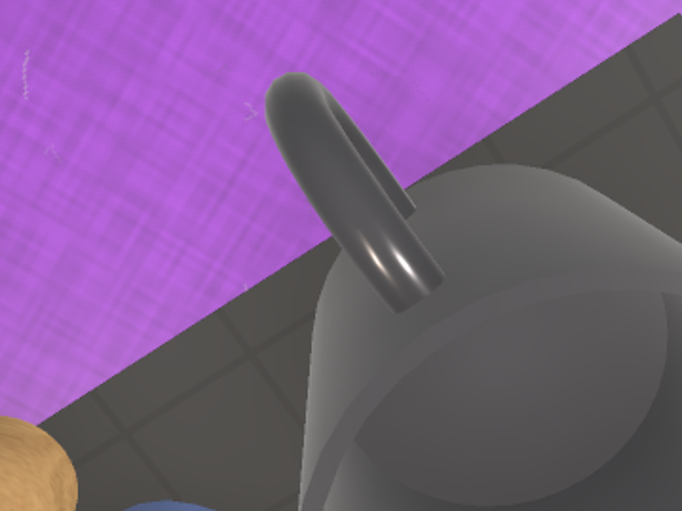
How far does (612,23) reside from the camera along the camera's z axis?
0.672 ft

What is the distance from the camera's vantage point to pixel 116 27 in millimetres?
205

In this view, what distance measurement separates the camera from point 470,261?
139 millimetres

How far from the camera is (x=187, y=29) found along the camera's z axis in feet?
0.673

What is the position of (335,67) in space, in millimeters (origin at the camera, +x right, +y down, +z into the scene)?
(-1, -41, 207)

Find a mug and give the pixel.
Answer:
(565, 413)

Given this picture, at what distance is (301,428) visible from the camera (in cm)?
22.6

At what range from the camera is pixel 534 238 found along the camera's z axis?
0.459 ft

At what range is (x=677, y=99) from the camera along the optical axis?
208 millimetres

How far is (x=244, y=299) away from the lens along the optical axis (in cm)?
21.9
